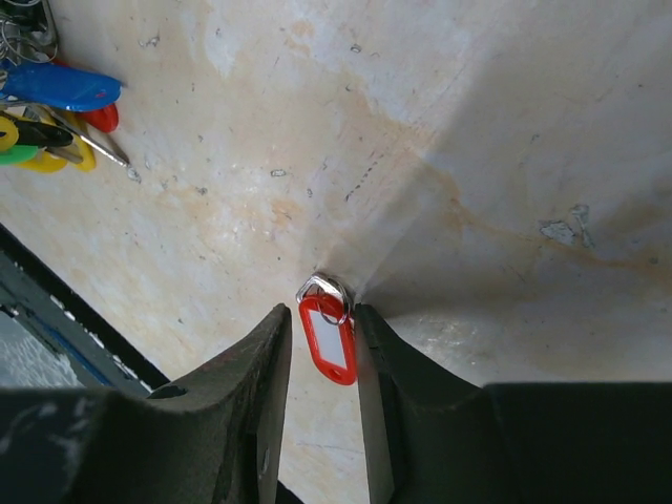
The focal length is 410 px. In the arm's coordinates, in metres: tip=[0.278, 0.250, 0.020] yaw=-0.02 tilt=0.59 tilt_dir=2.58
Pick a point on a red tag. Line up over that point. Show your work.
Red tag: pixel (330, 340)
Going straight down, the gripper lands at: (327, 309)
Gap right in the picture ≈ 0.000 m
Gap up in the picture ≈ -0.017 m
Picture right, in the arm's axes = (cos(yaw), sin(yaw)) = (cos(-0.02), sin(-0.02)) = (1.000, -0.020)
Picture up, in the arm's axes = (-sin(yaw), cos(yaw)) = (0.020, 1.000)
Move = gap right × picture right + gap up × picture up = 0.000 × (1.000, -0.020) + (-0.017) × (0.020, 1.000) = (0.000, -0.017) m
Target = tip + move = (0.278, 0.250) + (0.000, -0.017) = (0.278, 0.233) m
Distance to move = √(0.000² + (-0.017)²) = 0.017 m
Already lined up (within 0.02 m)? 0.017 < 0.02, so yes
